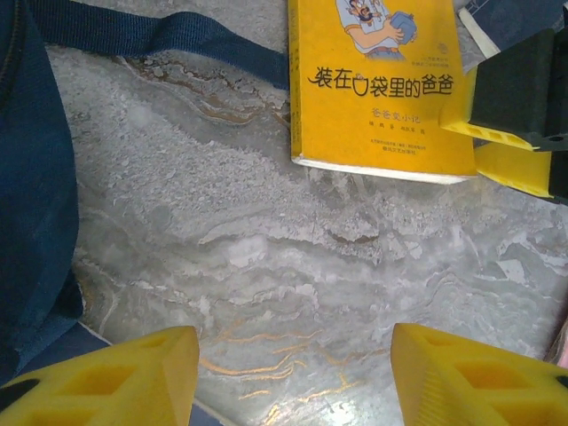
- forward reach from the jaw tips to the book seen at column 375, row 64: 188 millimeters
- vertical aim offset for the book seen at column 375, row 64, gripper frame: 59 millimeters up
- gap fingertips the backpack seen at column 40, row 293: 98 millimeters
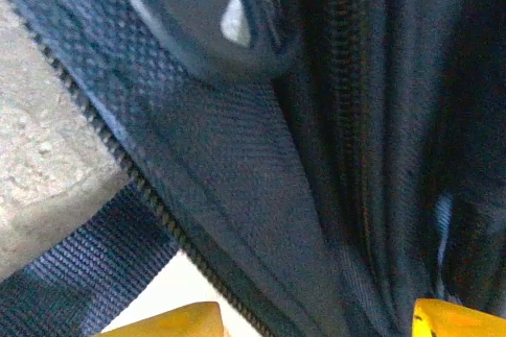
- forward reach from the jaw tips to the backpack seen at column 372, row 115: 13 millimeters
- vertical aim offset for the zipper track seen at column 77, row 94, gripper frame: 56 millimeters up
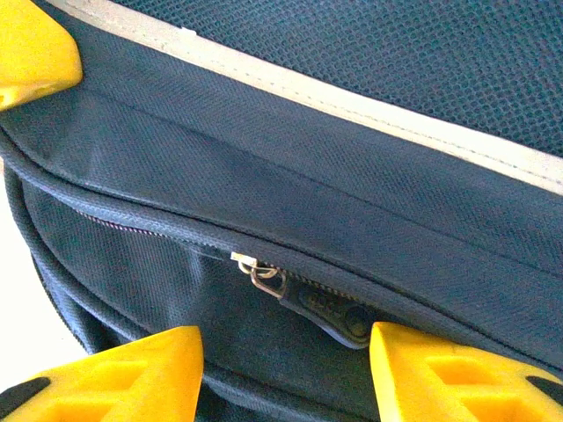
- forward reach from the jaw tips to the backpack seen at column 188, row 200: 5 millimeters
- vertical aim offset for the zipper seen at column 345, row 316, gripper frame: 10 millimeters up
